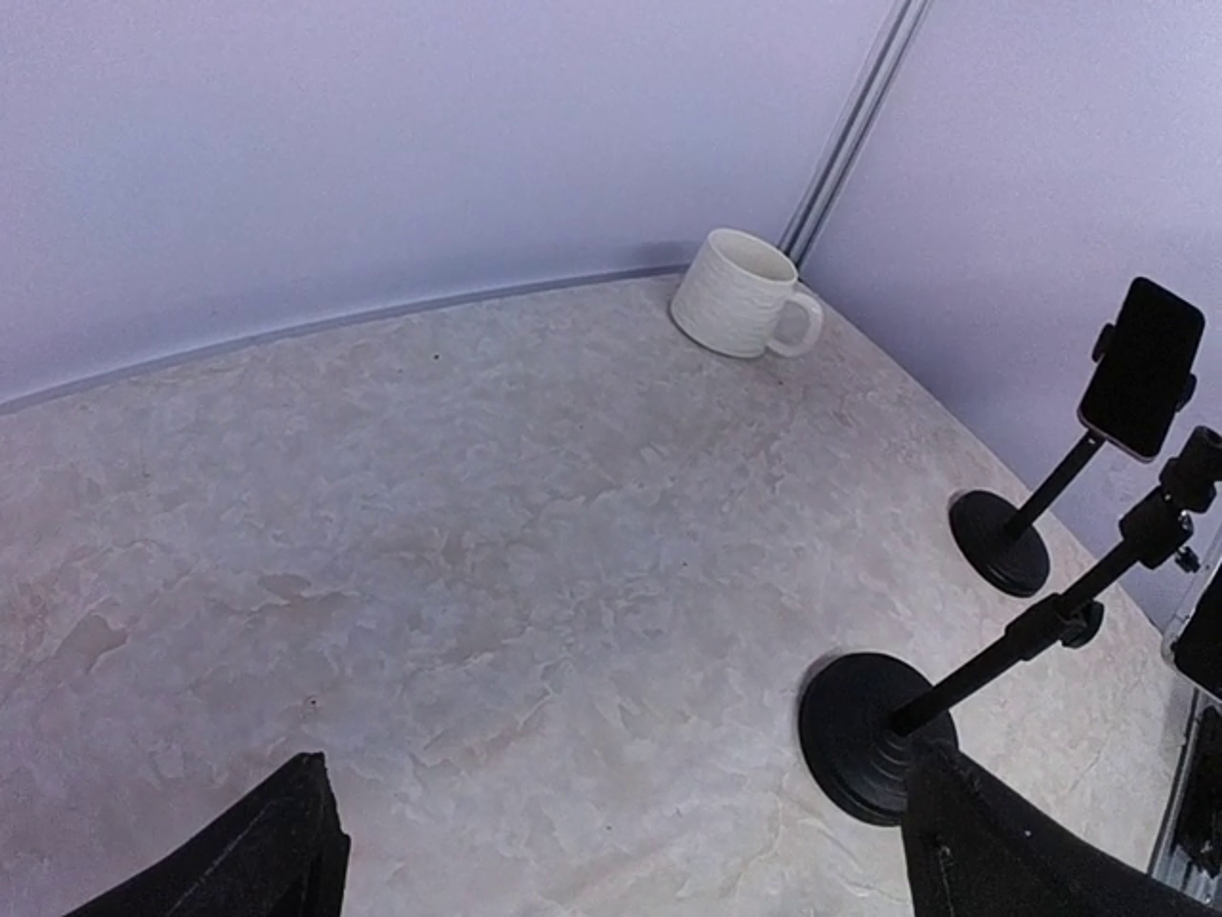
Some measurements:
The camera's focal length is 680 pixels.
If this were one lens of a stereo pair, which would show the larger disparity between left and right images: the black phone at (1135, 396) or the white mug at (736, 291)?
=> The black phone
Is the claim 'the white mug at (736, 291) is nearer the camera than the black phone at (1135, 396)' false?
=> Yes
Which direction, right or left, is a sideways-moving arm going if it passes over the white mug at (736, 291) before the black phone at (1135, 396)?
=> Right
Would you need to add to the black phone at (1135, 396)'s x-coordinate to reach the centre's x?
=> No
